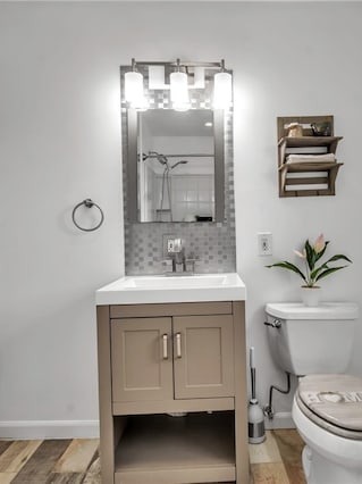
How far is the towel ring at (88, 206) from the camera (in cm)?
208.6
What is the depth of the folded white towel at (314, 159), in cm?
196.7
